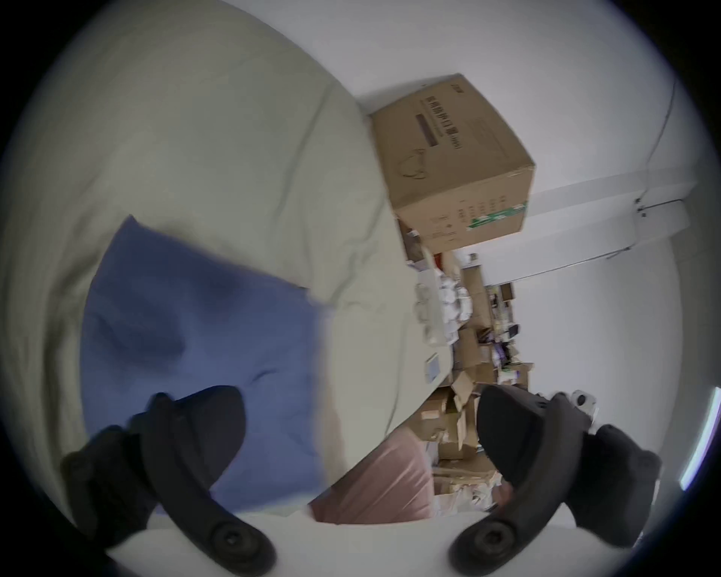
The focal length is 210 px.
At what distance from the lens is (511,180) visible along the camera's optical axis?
19.79 inches

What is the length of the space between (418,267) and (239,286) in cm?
65.4

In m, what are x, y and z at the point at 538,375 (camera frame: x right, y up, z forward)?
(2.514, -1.210, 2.170)

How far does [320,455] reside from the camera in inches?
8.72

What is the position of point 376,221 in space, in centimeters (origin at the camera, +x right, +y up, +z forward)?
(4.0, 17.1, 52.3)

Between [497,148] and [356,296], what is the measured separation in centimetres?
64.3

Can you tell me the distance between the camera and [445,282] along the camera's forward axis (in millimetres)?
778

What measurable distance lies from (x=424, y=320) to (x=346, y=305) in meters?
0.403

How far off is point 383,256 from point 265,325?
1.190ft

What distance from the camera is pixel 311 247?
30.0cm

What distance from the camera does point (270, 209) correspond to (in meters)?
0.245

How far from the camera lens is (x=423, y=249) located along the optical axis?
905 millimetres

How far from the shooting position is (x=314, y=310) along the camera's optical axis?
0.274 m

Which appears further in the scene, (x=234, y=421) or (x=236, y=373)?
(x=236, y=373)

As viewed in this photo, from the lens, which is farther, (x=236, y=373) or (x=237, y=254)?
(x=237, y=254)

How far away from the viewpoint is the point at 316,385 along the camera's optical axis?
24.9 cm

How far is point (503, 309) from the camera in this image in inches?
93.18

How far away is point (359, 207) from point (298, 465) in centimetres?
48.3

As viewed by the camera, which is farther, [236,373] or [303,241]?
[303,241]

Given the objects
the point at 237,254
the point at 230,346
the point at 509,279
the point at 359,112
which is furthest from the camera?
the point at 509,279

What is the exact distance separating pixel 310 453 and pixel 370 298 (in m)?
0.288

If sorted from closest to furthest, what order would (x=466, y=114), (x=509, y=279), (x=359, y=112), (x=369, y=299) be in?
1. (x=369, y=299)
2. (x=466, y=114)
3. (x=359, y=112)
4. (x=509, y=279)

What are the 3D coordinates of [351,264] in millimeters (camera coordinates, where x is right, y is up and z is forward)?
(-16, 45, 380)
